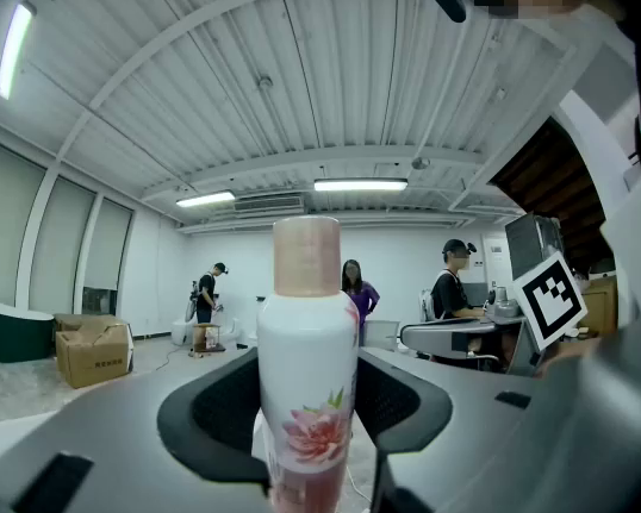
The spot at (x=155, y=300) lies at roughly 287.4 cm from the camera.
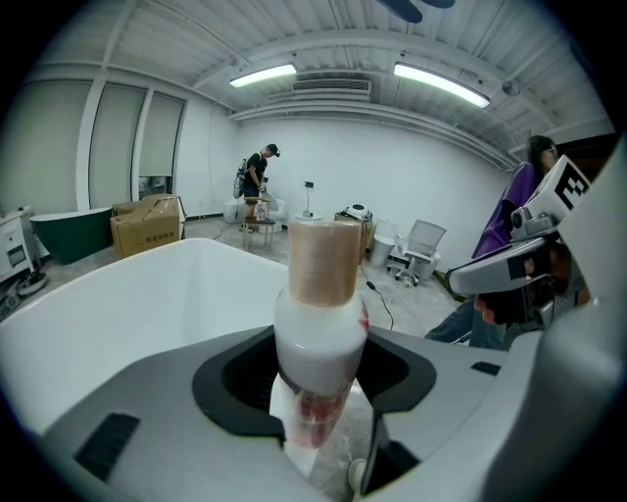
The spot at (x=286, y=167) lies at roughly 293.6 cm from the camera.
